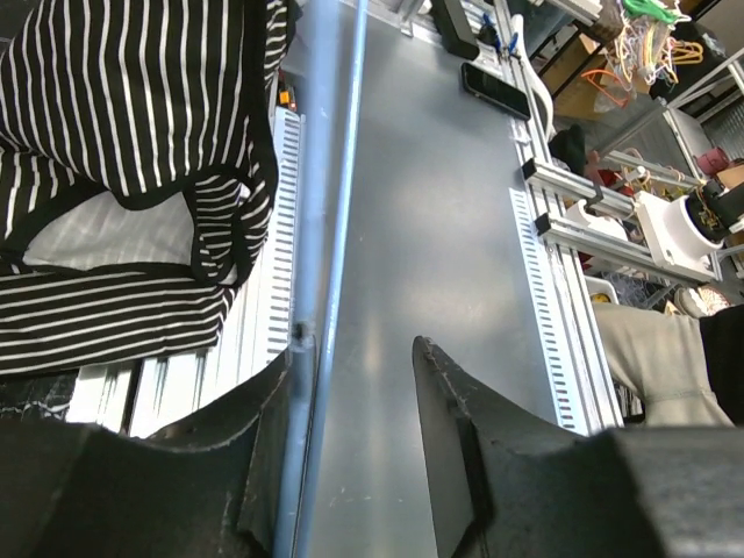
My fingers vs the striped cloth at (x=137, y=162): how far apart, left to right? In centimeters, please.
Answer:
Left by 13.6 cm
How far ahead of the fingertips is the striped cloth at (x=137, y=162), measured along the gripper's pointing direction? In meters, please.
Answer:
0.139 m
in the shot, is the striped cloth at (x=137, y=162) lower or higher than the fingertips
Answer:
Higher
